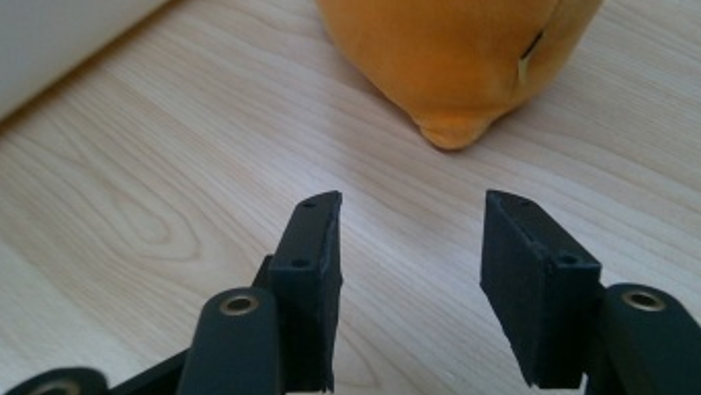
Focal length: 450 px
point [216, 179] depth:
7.0 inches
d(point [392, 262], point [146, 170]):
4.1 inches
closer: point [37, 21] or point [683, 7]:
point [37, 21]
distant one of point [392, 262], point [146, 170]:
point [146, 170]
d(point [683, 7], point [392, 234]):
8.3 inches
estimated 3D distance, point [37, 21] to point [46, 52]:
0.5 inches
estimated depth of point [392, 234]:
6.4 inches
